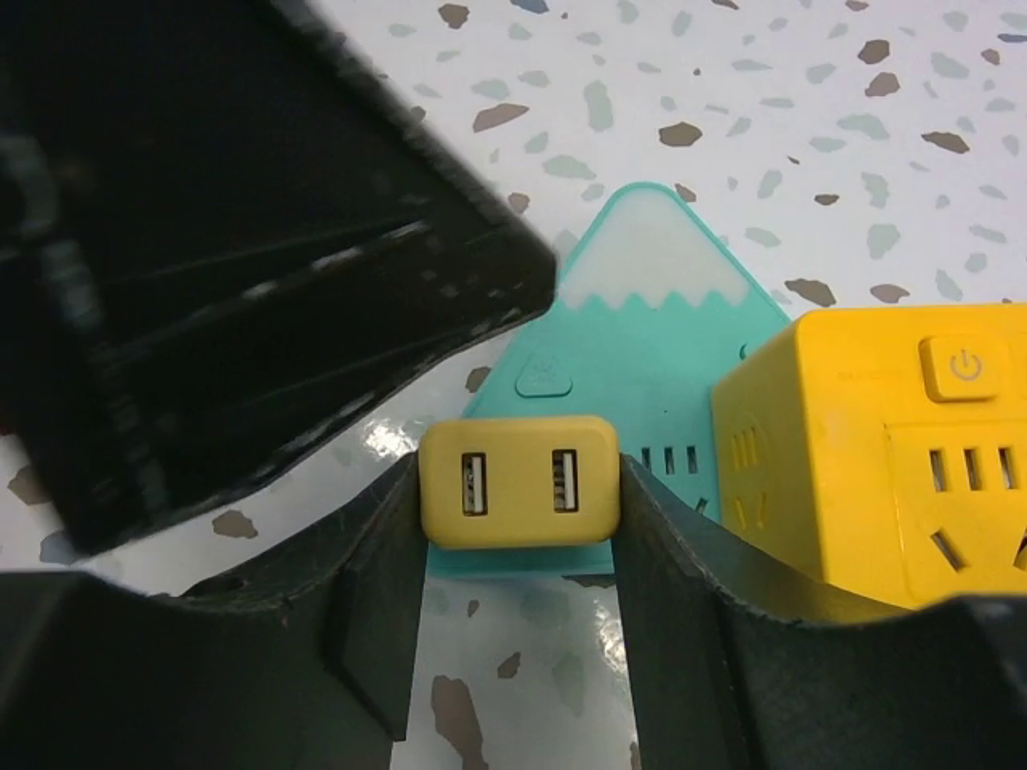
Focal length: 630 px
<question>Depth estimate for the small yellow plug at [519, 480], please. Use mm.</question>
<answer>The small yellow plug at [519, 480] sits about 125 millimetres away.</answer>
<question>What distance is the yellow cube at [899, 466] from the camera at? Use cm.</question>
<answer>Roughly 11 centimetres from the viewpoint.</answer>
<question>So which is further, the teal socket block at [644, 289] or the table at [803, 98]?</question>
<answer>The table is deeper.</answer>
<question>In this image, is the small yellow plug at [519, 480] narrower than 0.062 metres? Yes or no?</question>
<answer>Yes</answer>
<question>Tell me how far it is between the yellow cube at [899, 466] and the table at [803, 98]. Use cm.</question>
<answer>Straight line: 23 centimetres.</answer>
